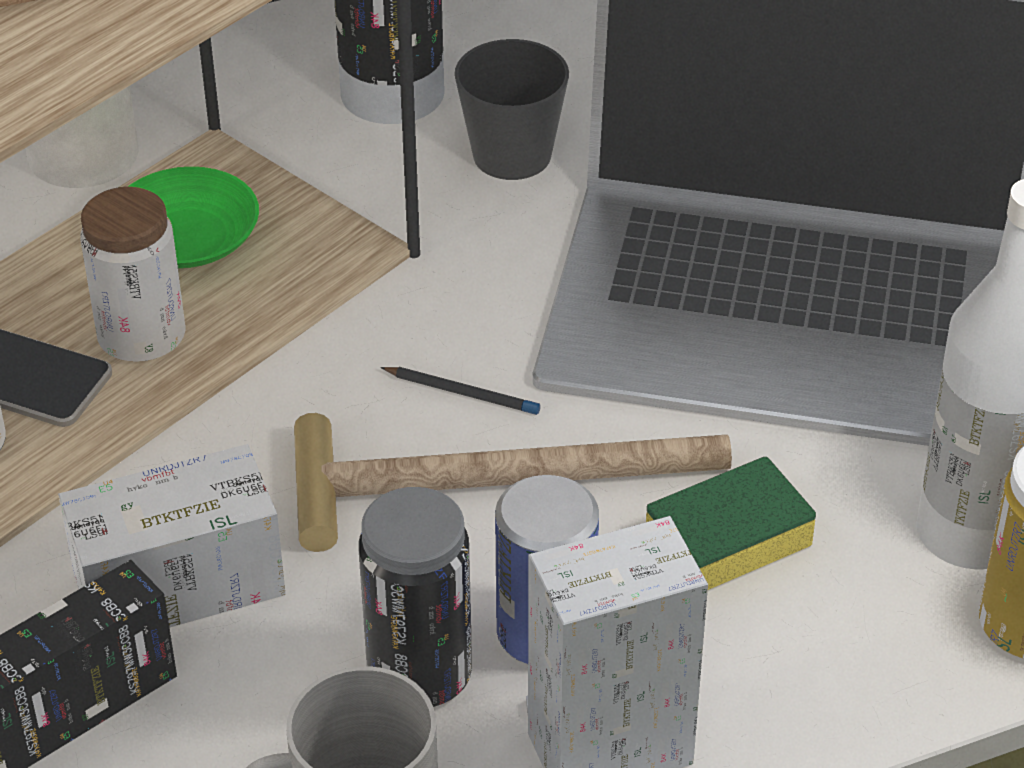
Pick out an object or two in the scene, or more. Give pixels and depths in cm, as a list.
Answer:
- bowl (204, 211): 189.6 cm
- hammer (473, 470): 167.7 cm

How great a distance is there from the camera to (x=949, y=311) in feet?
5.93

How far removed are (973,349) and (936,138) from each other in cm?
35.8

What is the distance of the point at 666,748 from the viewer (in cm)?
149.8

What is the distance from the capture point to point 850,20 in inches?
70.52

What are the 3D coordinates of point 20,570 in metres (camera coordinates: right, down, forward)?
(-0.337, 0.128, 1.640)

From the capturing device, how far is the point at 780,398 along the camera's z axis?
1742 mm

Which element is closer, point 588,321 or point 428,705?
point 428,705

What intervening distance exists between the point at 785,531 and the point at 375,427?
314 millimetres

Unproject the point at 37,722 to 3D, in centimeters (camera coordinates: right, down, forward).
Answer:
(-29.8, 21.2, 150.1)

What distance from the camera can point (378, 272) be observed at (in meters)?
1.85

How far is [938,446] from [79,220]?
2.352ft

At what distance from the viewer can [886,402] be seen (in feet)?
5.70

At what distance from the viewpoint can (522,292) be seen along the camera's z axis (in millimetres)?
1843

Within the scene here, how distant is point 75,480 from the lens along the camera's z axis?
169.1 cm

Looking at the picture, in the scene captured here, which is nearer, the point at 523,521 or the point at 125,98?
the point at 523,521

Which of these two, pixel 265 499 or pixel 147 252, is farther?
pixel 147 252

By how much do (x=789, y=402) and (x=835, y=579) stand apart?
6.36 inches
